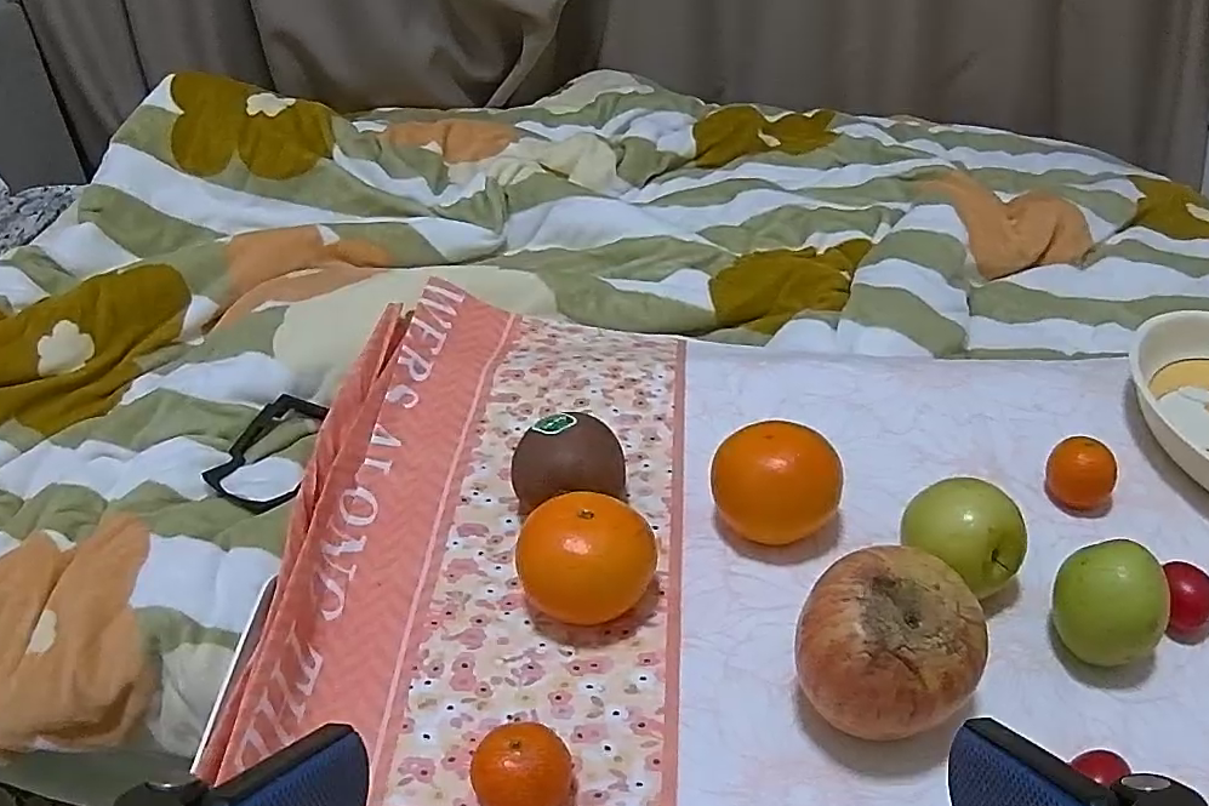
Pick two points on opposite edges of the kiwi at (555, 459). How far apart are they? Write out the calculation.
True size ≈ 5.2 cm
Edge pixels: (510, 464), (622, 452)
Size in pixels = √((622 - 510)² + (464 - 452)²) = 113 px
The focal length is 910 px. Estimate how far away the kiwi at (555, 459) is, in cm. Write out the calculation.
Depth = focal length × true size / size in pixels = 910 × 5.2 / 113 = 41.9 cm
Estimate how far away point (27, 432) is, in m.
0.774
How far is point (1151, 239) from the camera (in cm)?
104.7
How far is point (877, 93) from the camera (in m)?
1.453
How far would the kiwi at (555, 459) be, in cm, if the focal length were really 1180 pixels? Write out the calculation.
Depth = focal length × true size / size in pixels = 1180 × 5.2 / 113 = 54.3 cm
